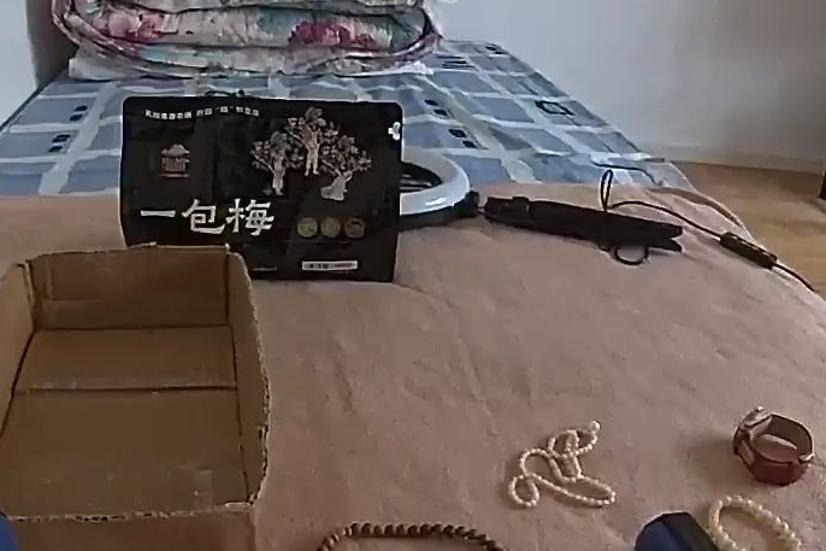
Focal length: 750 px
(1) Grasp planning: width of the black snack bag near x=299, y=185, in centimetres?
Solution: 14.9 centimetres
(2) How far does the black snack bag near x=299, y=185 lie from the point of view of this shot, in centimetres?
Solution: 61.2 centimetres
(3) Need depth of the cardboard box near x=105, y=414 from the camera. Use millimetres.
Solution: 461 millimetres
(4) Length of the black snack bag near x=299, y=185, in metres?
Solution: 0.233 metres
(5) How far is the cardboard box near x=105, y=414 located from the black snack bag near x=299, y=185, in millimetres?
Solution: 256 millimetres
